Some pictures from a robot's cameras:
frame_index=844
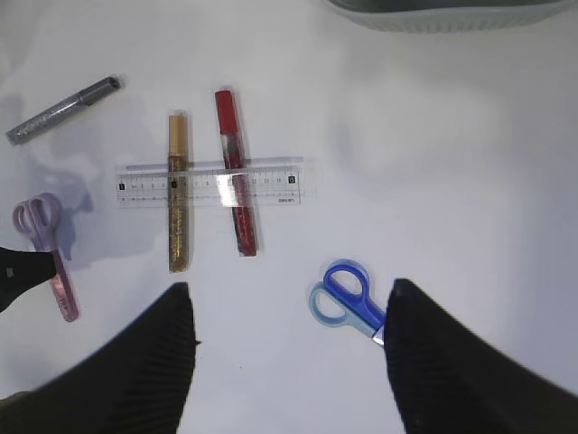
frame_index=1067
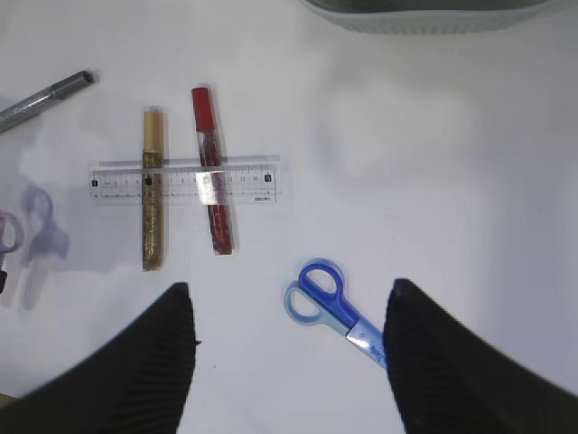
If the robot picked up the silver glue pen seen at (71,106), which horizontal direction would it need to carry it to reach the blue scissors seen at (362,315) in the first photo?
right

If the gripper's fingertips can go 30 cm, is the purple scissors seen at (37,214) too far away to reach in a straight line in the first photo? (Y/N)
Y

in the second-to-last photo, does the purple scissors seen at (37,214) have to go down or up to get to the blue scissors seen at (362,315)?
down

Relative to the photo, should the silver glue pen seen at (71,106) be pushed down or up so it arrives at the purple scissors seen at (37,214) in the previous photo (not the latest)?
down

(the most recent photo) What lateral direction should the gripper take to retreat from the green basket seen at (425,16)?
left

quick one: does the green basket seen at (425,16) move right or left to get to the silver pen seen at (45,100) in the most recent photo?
left

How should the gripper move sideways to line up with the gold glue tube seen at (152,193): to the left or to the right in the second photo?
left

